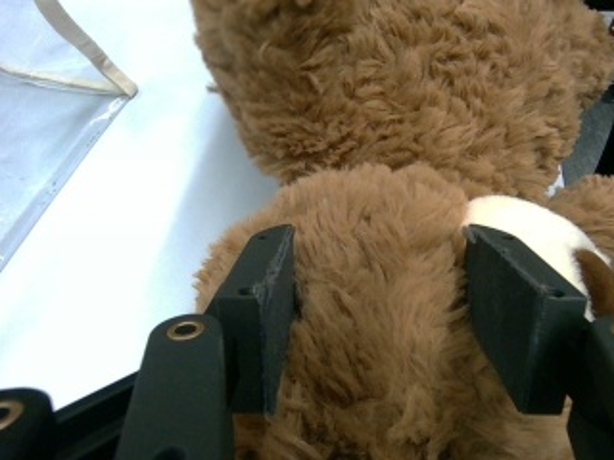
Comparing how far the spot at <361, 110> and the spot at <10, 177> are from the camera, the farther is the spot at <10, 177>.
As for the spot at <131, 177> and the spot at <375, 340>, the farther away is the spot at <131, 177>.
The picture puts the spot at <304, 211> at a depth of 0.11 meters.
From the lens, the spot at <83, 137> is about 0.28 meters away.
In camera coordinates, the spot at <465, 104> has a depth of 0.16 meters.
